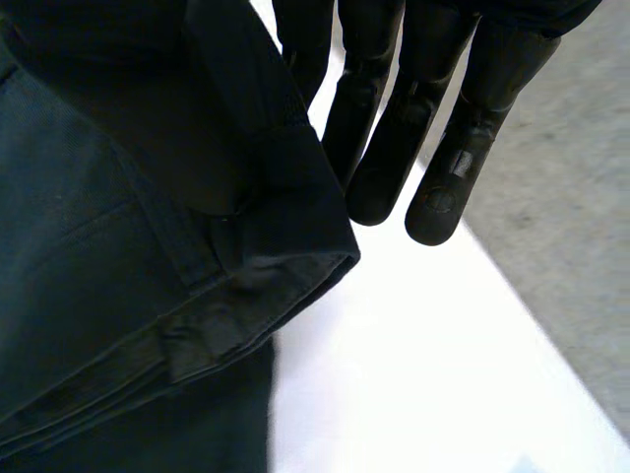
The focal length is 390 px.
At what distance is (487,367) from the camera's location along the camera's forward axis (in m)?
0.423

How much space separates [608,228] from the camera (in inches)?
19.78

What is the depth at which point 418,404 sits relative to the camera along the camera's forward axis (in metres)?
0.330

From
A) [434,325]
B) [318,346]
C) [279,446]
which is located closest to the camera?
[279,446]

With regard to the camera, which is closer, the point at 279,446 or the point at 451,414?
the point at 279,446

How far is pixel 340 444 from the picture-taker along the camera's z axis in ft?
0.868

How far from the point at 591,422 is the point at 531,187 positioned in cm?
31.9

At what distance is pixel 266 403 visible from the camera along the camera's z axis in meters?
0.243

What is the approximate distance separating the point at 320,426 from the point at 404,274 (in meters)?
0.209

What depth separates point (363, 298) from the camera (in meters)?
0.364

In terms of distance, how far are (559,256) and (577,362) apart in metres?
0.155

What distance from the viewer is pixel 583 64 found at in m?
0.493

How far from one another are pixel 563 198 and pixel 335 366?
0.429 meters

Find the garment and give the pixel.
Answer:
(98,246)

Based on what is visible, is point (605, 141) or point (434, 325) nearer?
point (434, 325)

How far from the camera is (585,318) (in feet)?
1.760

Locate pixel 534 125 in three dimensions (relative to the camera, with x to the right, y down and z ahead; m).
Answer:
(0.312, -0.151, 0.540)

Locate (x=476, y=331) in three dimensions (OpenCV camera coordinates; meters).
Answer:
(0.193, 0.115, 0.451)
